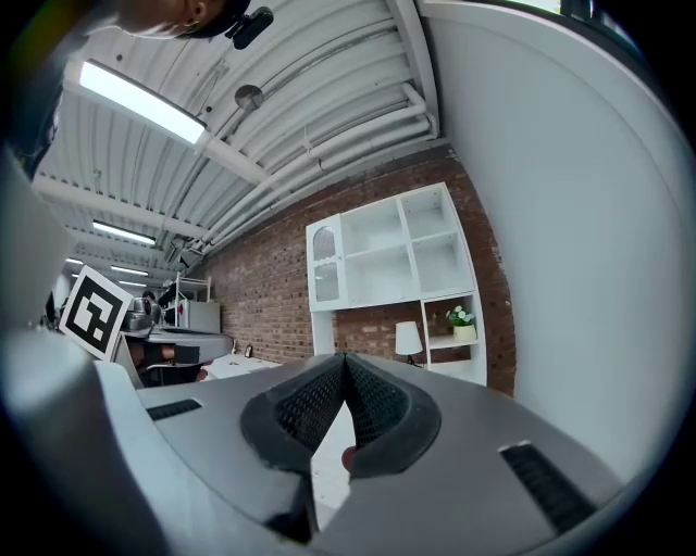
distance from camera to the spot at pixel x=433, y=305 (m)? 1.04 m.
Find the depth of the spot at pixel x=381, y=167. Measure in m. Roughly 1.38 m.
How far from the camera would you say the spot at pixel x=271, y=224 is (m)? About 1.98 m from the camera.
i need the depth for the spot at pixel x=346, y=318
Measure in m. It's about 1.31 m away.
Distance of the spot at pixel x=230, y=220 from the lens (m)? Around 1.99 m.
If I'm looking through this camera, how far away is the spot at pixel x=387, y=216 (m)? I'd say 1.15 m.
